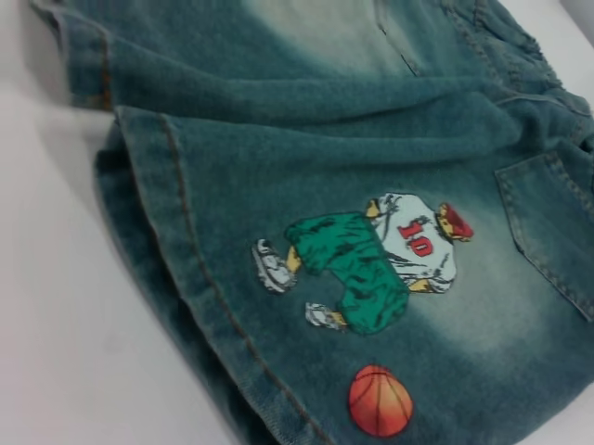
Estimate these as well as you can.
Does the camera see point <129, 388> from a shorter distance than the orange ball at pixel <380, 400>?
Yep.

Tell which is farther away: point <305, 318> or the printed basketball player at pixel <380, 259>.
The printed basketball player at pixel <380, 259> sits farther back.

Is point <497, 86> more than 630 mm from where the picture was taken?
Nope.

